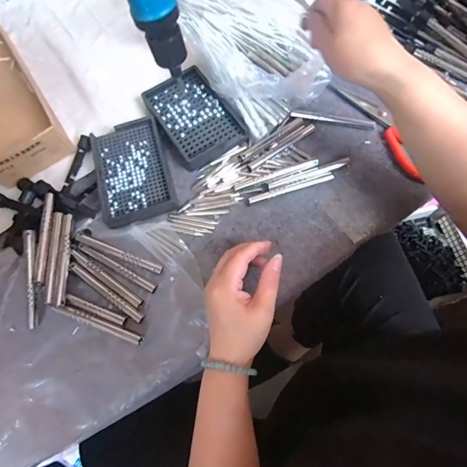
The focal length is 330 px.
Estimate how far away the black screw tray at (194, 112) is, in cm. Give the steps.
Opposite edges: (169, 78), (220, 155)
True size: about 12.4 cm
Apparent size = sqrt((220 - 169)^2 + (155 - 78)^2) = 92 px
Depth = focal length * true size / apparent size = 330 * 12.4 / 92 = 44.5 cm
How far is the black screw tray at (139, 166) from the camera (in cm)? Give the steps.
Opposite edges: (119, 125), (146, 220)
True size: about 12.7 cm
Apparent size = sqrt((146 - 119)^2 + (220 - 125)^2) = 99 px
Depth = focal length * true size / apparent size = 330 * 12.7 / 99 = 42.3 cm
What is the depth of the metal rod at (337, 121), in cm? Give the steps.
Opposite edges: (290, 112), (375, 126)
True size: about 11.5 cm
Apparent size = sqrt((375 - 290)^2 + (126 - 112)^2) = 86 px
Depth = focal length * true size / apparent size = 330 * 11.5 / 86 = 44.1 cm
